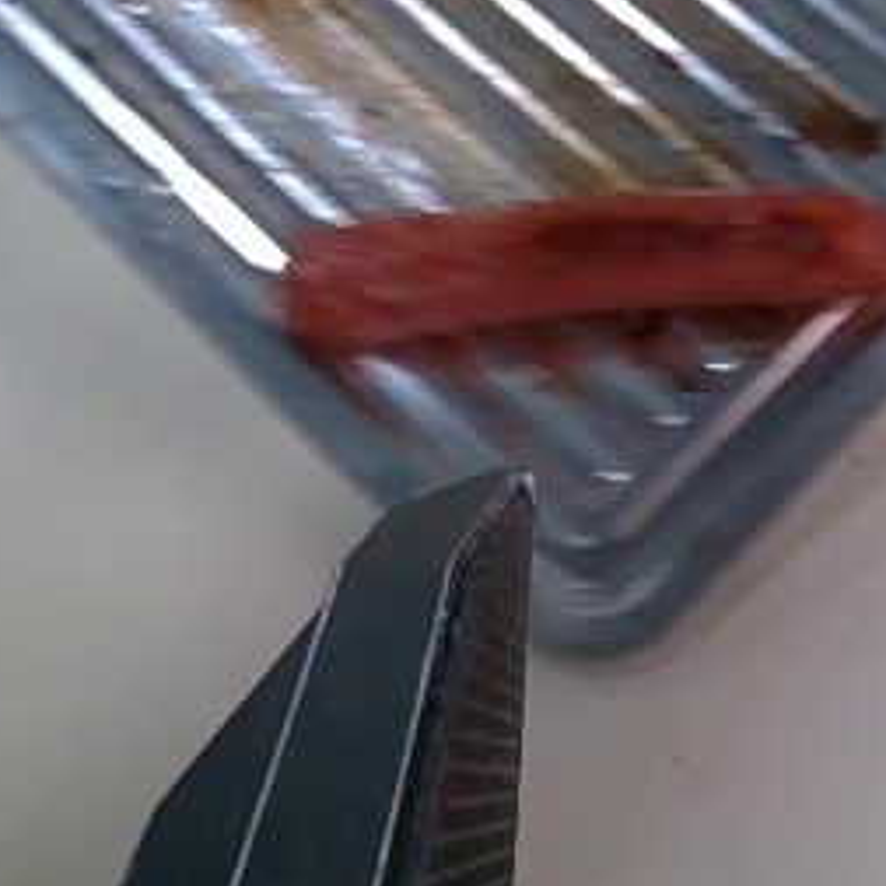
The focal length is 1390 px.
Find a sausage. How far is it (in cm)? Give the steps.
Pixel: (600, 264)
Endpoints: (599, 199), (611, 317)
Apparent size = sqrt((611 - 599)^2 + (317 - 199)^2) = 119 px
Real size ≈ 2.0 cm
Distance = focal length * real size / apparent size = 1390 * 2.0 / 119 = 23.4 cm
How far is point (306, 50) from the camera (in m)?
0.26
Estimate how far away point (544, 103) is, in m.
0.26
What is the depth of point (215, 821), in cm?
6.4
